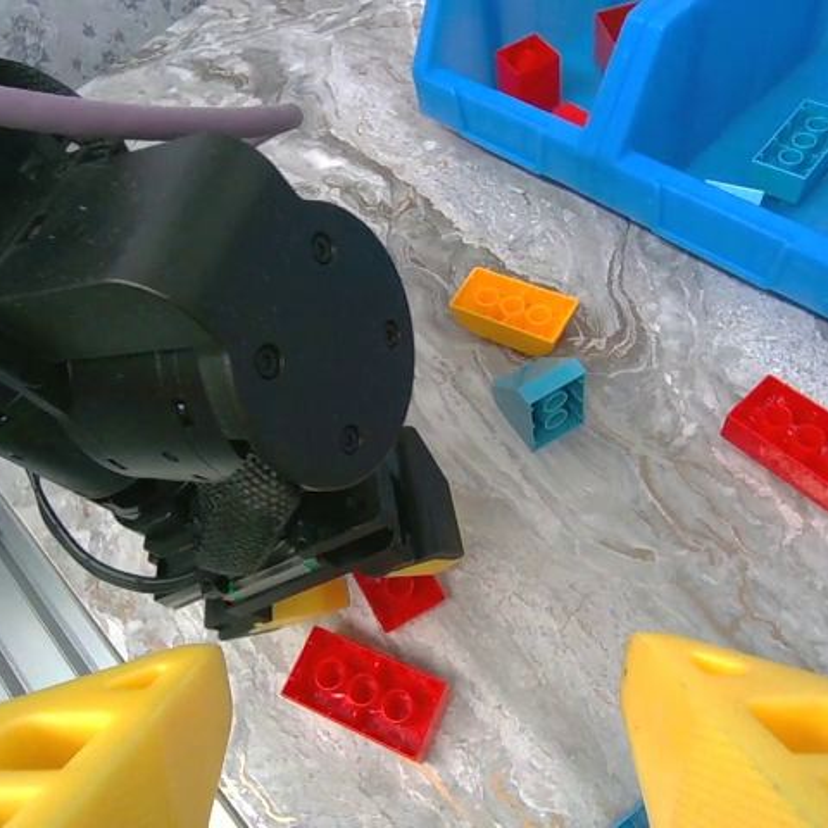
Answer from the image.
1. What lateral correction lines the TCP up with the blue bin located at column 708, row 76?
6.5 inches right.
2. Is the yellow lego located at column 508, row 311 on the left or right of the gripper as seen in the photo?
Right.
3. How much approach distance remains between the fingertips and the yellow lego located at column 508, row 311?
Around 11.3 inches.
4. How far to go forward till I'm level with the blue bin located at column 708, row 76?
Around 13.8 inches.
